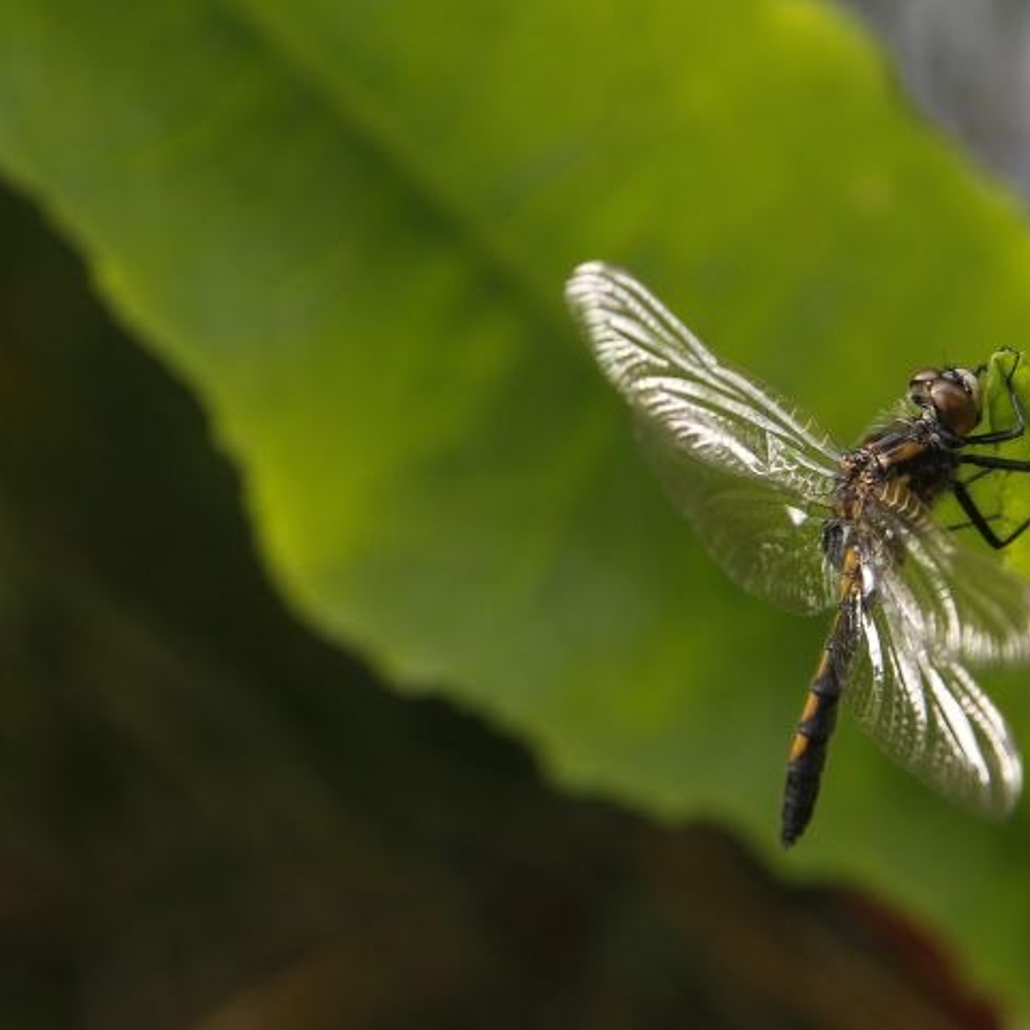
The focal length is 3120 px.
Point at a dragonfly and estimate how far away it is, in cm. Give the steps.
Pixel: (844, 541)
Opposite edges: (599, 262), (1020, 790)
Apparent size = √((1020 - 599)² + (790 - 262)²) = 675 px
Real size ≈ 4.7 cm
Distance = focal length × real size / apparent size = 3120 × 4.7 / 675 = 21.7 cm
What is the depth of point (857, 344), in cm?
23.1
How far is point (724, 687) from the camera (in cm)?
24.0
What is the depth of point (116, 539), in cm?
25.7
